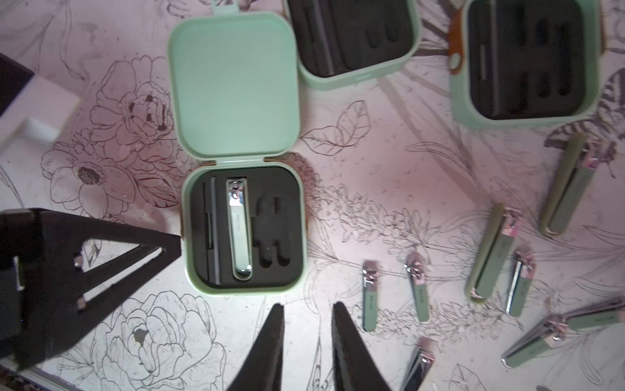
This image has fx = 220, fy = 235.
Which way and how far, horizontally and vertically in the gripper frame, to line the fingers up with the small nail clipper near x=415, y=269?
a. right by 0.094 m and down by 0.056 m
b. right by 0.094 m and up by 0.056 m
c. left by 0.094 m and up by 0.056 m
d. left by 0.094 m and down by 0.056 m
a. right by 0.094 m and down by 0.056 m
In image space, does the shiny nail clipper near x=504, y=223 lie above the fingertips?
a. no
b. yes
b. yes
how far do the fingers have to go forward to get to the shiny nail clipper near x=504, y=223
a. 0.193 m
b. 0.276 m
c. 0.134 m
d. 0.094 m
d. 0.094 m
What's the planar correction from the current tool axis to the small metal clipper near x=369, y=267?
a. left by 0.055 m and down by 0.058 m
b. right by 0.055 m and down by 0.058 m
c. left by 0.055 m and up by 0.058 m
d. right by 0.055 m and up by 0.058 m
b. right by 0.055 m and down by 0.058 m
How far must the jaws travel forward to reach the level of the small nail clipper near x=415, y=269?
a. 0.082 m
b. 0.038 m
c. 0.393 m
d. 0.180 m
a. 0.082 m
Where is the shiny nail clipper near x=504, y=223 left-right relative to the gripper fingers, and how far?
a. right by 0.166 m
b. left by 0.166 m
a. right by 0.166 m
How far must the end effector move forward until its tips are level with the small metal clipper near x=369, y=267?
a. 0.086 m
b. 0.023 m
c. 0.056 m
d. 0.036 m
a. 0.086 m
